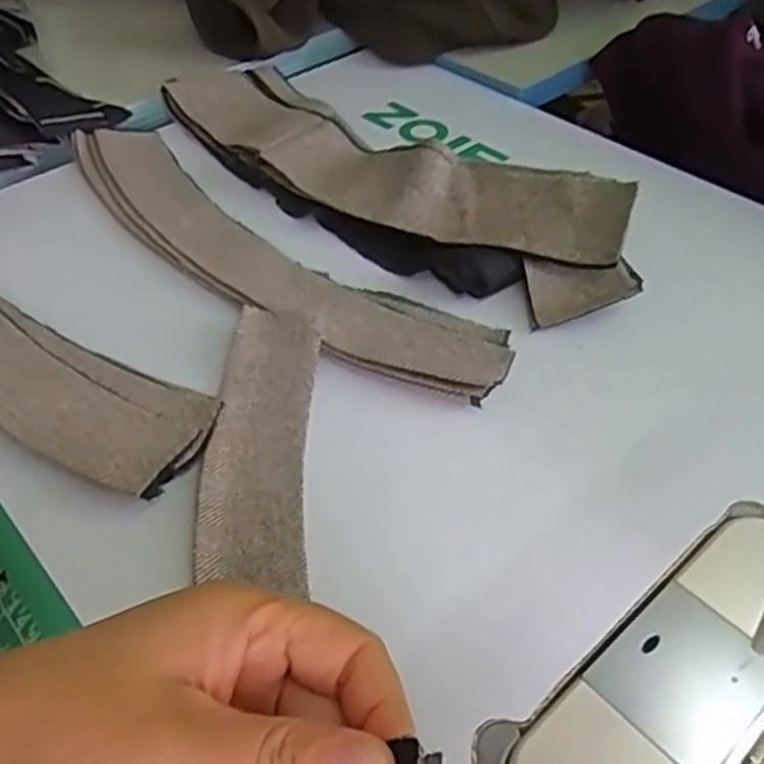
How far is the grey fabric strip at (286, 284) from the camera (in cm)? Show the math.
Edges: (74, 147), (493, 388)
Physical size ≈ 31.1 cm
Apparent size = √((493 - 74)² + (388 - 147)²) = 483 px
Focal length ≈ 760 px
Depth = focal length × physical size / apparent size = 760 × 31.1 / 483 = 48.9 cm
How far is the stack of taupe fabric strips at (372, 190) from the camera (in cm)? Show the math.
Edges: (188, 130), (632, 269)
Physical size ≈ 32.4 cm
Apparent size = √((632 - 188)² + (269 - 130)²) = 465 px
Depth = focal length × physical size / apparent size = 760 × 32.4 / 465 = 53.0 cm
